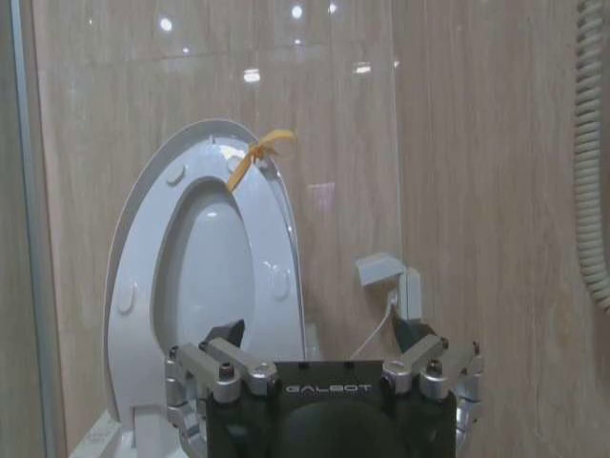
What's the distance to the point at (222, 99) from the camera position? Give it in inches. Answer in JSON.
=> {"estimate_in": 37.2}
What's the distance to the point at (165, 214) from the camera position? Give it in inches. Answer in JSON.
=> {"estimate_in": 25.3}
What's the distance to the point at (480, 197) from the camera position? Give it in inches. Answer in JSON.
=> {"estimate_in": 20.6}
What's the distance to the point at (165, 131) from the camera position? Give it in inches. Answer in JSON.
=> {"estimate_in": 37.2}
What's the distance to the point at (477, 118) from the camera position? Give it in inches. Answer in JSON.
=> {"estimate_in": 20.6}
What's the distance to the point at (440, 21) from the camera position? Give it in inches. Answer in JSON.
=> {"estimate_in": 25.3}
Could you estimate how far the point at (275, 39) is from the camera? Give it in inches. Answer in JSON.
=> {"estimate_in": 37.0}
